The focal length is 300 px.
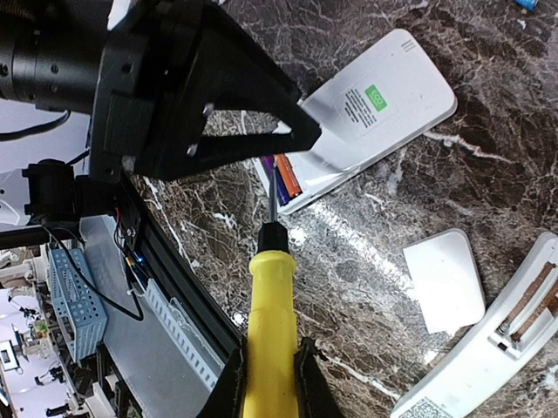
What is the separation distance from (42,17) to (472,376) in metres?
0.261

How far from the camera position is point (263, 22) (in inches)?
8.24

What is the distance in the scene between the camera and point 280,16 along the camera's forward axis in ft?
0.651

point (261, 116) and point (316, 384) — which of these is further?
point (261, 116)

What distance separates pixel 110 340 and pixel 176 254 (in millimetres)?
446

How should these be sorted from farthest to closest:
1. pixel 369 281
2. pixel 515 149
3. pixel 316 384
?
pixel 369 281, pixel 515 149, pixel 316 384

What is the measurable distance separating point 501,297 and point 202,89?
16.7 centimetres

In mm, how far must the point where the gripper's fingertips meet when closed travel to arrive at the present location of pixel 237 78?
99

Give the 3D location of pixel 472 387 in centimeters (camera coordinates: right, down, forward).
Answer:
(11.1, 9.7, 11.7)

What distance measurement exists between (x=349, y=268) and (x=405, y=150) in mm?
83

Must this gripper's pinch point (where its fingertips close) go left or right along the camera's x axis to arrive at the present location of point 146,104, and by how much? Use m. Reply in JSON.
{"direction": "left", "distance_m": 0.041}

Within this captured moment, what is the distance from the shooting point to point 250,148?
0.443 ft

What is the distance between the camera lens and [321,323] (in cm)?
20.6

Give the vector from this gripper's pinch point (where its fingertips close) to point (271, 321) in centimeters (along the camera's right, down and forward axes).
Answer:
(0.0, -1.5, 0.0)

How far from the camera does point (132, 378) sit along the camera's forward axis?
522 mm

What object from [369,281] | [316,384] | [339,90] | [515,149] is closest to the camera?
[316,384]

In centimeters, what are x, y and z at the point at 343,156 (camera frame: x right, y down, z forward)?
(4.1, -3.0, 16.5)

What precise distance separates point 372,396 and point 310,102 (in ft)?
0.688

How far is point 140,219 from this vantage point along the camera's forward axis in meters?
0.358

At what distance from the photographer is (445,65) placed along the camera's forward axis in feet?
0.435

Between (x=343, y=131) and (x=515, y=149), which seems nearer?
(x=515, y=149)

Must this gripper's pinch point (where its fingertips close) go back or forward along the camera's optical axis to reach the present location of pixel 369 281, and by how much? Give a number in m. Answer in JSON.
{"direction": "forward", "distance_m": 0.086}

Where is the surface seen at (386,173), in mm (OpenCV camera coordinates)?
(68, -21, 165)

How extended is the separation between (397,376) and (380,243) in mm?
95

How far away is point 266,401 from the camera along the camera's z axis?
0.211 feet

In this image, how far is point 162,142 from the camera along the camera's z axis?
106mm

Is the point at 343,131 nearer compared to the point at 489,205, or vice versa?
the point at 489,205
